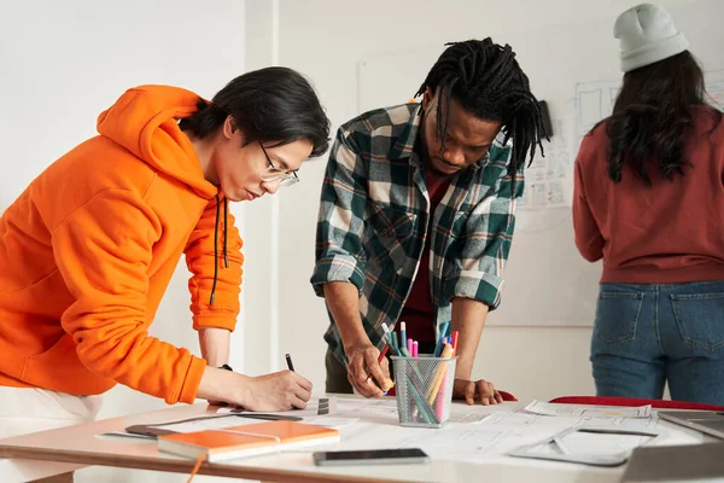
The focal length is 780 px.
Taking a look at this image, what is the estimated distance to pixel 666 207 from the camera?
6.15 feet

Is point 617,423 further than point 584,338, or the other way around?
point 584,338

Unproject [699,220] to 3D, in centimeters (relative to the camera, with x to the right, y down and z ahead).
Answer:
(80, -5, 183)

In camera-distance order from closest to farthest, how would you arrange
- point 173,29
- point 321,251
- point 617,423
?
point 617,423 < point 321,251 < point 173,29

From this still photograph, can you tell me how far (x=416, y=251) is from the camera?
1690mm

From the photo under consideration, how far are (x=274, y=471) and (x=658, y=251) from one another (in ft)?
4.36

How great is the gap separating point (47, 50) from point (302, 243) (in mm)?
1484

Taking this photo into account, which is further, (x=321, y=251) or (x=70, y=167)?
(x=321, y=251)

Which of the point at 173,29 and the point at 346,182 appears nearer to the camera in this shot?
the point at 346,182

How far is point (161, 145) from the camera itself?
1261mm

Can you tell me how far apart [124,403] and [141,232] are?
1297 millimetres

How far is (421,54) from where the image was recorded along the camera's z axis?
10.3ft

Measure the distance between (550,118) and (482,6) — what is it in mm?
547

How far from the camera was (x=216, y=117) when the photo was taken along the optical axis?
1392mm

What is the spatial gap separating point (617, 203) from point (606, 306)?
0.85ft

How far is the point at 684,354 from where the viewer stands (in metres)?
1.82

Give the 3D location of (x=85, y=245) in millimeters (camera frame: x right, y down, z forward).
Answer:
(-409, 6, 1144)

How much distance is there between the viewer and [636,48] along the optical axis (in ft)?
6.55

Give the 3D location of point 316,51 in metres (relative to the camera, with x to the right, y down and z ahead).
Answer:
(-0.20, -0.83, 3.39)

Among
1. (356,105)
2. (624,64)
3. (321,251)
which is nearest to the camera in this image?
(321,251)

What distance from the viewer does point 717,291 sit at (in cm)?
182

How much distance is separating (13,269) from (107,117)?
30 cm

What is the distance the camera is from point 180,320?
2566 mm
